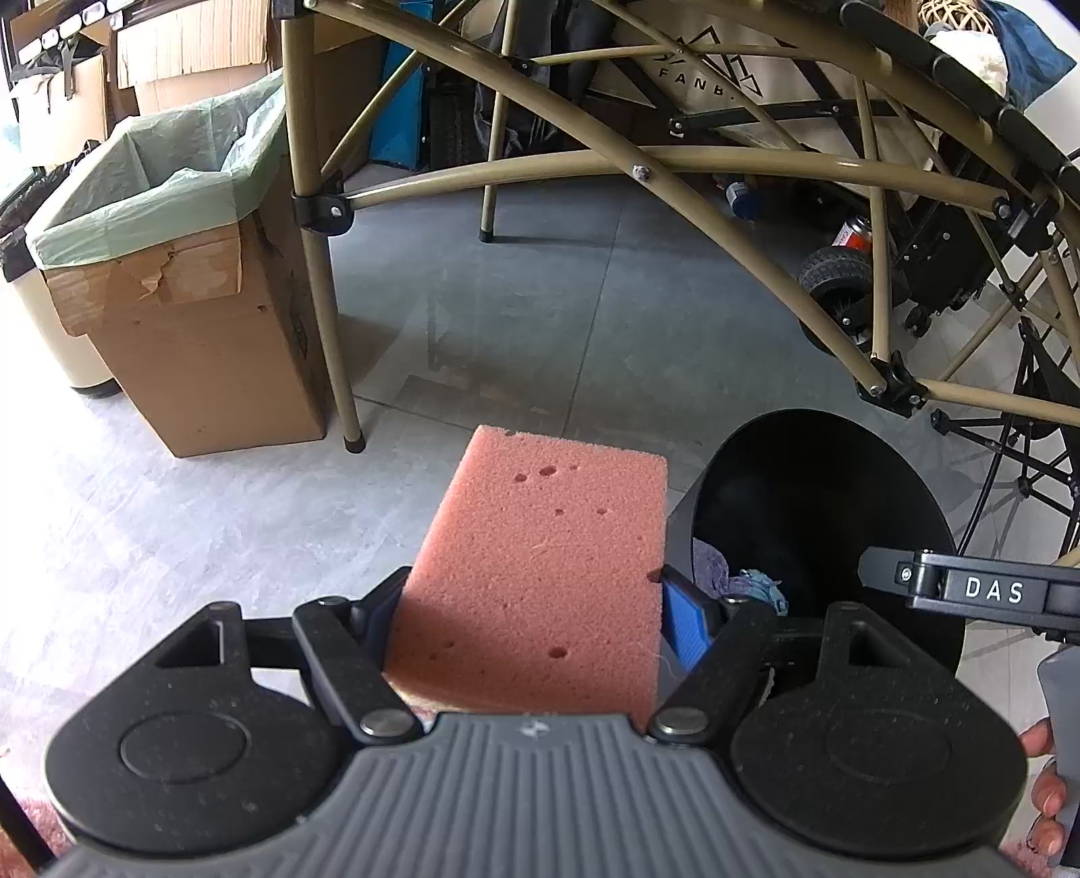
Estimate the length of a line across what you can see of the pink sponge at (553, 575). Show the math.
Actual span ≈ 6.4 cm
Opposite edges: (416, 563), (659, 585)
Apparent span = √((659 − 416)² + (585 − 563)²) = 244 px
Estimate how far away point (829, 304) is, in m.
0.695
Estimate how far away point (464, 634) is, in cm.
11.3
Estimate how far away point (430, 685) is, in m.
0.103
